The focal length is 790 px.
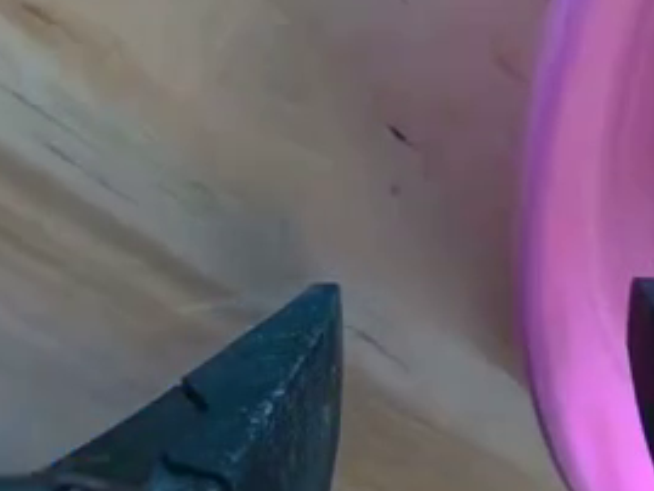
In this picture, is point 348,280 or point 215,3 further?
point 348,280

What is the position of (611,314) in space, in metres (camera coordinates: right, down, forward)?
(0.042, 0.010, 0.114)

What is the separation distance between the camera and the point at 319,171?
4.43 inches

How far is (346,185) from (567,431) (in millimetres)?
47

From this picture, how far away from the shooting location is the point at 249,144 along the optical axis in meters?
0.11

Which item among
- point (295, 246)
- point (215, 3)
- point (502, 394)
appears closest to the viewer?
point (215, 3)

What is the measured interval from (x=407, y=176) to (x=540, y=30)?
1.13 inches

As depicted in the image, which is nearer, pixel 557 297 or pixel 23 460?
pixel 557 297

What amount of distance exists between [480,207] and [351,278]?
0.02 metres

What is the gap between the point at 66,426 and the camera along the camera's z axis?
12.5cm

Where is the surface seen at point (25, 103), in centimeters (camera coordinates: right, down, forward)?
(-3.6, -1.7, 9.9)

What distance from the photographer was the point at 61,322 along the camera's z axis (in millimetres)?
116

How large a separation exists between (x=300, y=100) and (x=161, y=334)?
0.04 meters

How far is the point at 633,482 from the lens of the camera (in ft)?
0.38

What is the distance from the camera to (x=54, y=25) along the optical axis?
0.311ft

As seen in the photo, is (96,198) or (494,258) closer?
(96,198)

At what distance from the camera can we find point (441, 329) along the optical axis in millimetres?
133

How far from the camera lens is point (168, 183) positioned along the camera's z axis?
0.11 m

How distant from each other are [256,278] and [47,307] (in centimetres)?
2.9

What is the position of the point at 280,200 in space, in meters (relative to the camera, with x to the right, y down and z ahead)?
(-0.006, -0.007, 0.113)

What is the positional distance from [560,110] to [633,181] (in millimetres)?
28

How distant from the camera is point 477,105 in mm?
113

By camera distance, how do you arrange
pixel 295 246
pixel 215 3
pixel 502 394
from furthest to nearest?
1. pixel 502 394
2. pixel 295 246
3. pixel 215 3
